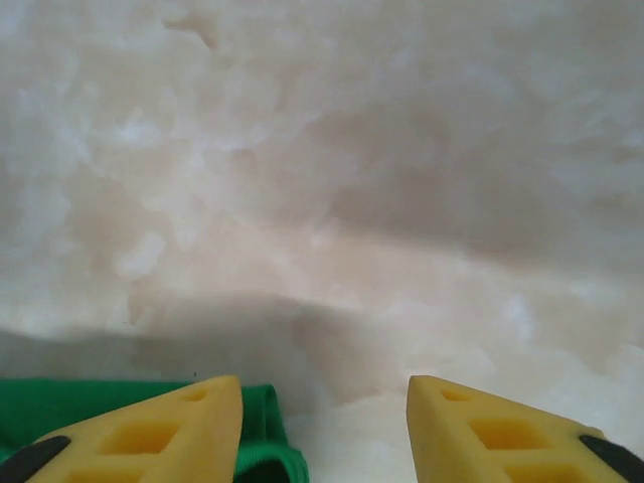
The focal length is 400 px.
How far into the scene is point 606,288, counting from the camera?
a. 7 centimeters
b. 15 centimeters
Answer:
b. 15 centimeters
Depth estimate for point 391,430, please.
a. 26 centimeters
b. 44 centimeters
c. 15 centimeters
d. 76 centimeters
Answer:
c. 15 centimeters
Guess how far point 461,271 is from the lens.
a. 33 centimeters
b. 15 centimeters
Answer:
b. 15 centimeters
